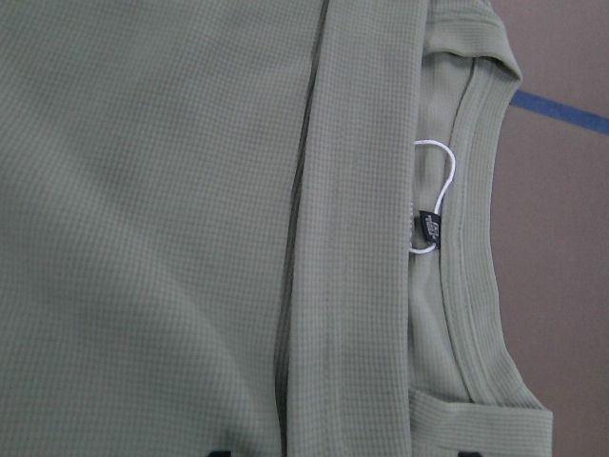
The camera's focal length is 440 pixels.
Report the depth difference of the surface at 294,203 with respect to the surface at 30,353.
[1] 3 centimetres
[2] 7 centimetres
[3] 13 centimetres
1
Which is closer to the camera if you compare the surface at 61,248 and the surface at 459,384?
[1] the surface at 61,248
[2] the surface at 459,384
1
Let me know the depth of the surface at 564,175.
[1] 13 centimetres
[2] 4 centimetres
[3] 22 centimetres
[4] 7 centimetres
3
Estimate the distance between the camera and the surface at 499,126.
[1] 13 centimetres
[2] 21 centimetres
2
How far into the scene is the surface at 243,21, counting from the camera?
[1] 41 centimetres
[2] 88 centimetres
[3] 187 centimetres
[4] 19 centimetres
4
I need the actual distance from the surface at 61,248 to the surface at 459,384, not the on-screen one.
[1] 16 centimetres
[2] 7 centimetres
1
